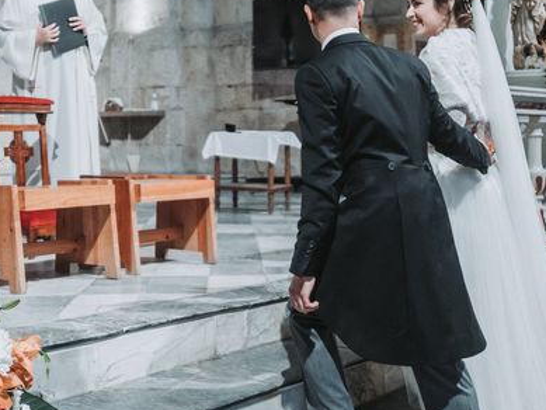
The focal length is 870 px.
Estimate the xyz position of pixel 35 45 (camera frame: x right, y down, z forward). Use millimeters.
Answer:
(-1448, -972, 5227)

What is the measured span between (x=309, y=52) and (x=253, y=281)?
20.1ft

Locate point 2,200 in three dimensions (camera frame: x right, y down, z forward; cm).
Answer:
(-116, -2, 369)

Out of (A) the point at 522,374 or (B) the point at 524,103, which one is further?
(B) the point at 524,103

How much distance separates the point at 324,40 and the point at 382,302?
0.85 meters

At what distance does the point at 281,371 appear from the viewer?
3.37 meters

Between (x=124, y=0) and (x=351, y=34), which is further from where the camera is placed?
(x=124, y=0)

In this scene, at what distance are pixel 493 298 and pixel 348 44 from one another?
1136 millimetres

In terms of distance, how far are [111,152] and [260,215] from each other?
14.6 feet

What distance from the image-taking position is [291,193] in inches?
395

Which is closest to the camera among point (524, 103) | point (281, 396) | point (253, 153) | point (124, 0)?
point (281, 396)

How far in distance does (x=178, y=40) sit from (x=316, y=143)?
352 inches

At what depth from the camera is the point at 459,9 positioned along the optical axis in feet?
10.9

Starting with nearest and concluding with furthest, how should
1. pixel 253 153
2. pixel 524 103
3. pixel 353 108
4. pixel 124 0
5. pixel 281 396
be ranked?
1. pixel 353 108
2. pixel 281 396
3. pixel 524 103
4. pixel 253 153
5. pixel 124 0

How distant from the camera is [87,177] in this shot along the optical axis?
177 inches

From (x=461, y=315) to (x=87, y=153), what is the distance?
128 inches

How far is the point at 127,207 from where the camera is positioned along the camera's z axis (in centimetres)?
428

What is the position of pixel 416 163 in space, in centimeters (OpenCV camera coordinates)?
(45, -13, 275)

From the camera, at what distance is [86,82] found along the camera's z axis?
5.41 metres

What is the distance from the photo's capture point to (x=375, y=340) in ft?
8.78

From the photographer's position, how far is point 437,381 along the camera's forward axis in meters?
2.78

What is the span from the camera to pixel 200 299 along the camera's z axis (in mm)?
3692
